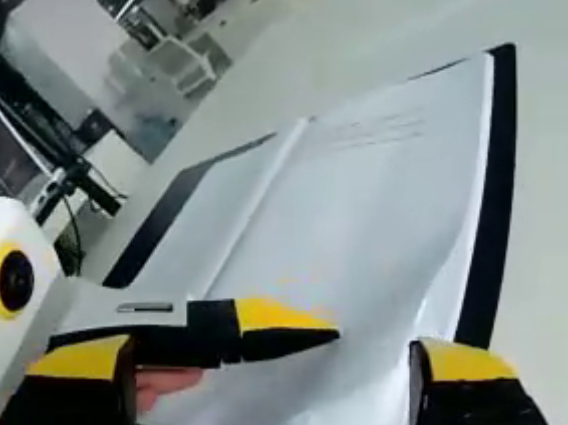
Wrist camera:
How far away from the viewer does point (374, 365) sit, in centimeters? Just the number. 16.3
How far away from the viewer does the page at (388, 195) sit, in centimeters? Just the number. 24.1
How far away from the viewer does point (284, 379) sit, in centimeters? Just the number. 19.3
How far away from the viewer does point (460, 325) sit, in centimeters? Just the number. 16.1
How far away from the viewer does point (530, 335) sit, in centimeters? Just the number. 13.7
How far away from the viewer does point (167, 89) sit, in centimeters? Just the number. 357.9
